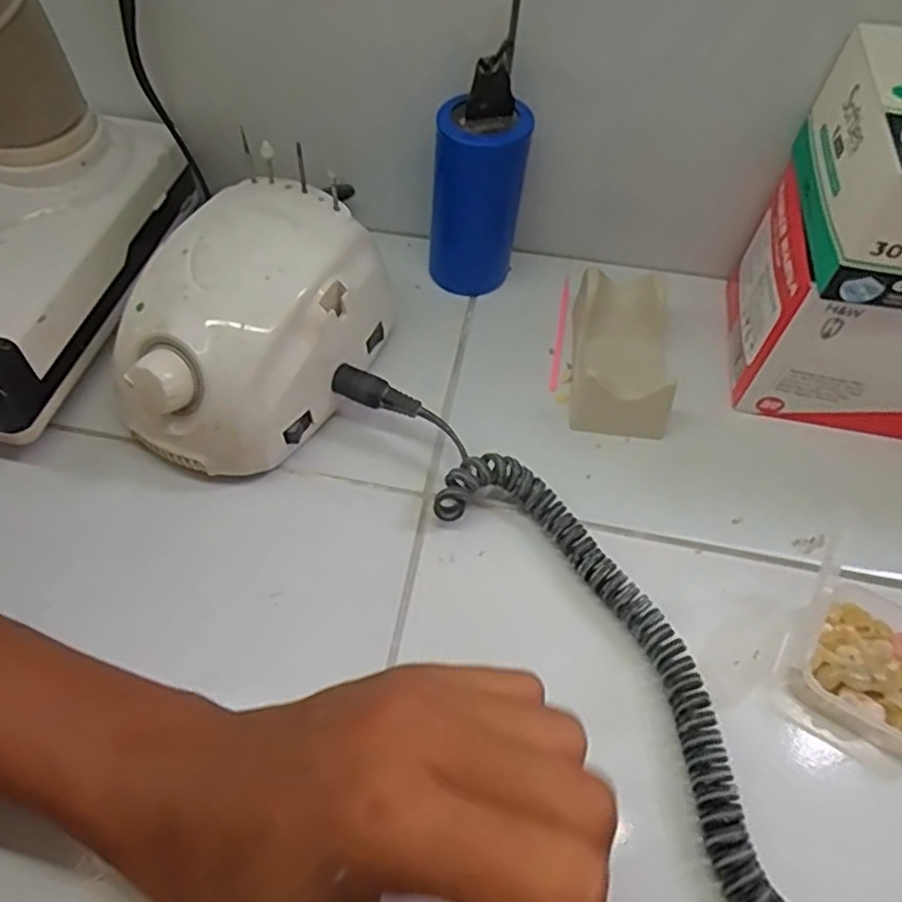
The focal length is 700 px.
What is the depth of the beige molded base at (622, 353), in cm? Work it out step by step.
Edges: (637, 275), (630, 437)
Real size ≈ 8.7 cm
Apparent size = √((637 − 630)² + (437 − 275)²) = 162 px
Depth = focal length × real size ÷ apparent size = 700 × 8.7 ÷ 162 = 37.6 cm
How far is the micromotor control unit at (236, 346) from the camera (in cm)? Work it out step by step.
Edges: (344, 204), (154, 452)
Real size ≈ 15.7 cm
Apparent size = √((344 − 154)² + (452 − 204)²) = 312 px
Depth = focal length × real size ÷ apparent size = 700 × 15.7 ÷ 312 = 35.2 cm
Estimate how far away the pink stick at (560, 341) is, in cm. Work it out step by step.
Edges: (567, 277), (551, 391)
Real size ≈ 6.7 cm
Apparent size = √((567 − 551)² + (391 − 277)²) = 115 px
Depth = focal length × real size ÷ apparent size = 700 × 6.7 ÷ 115 = 40.8 cm
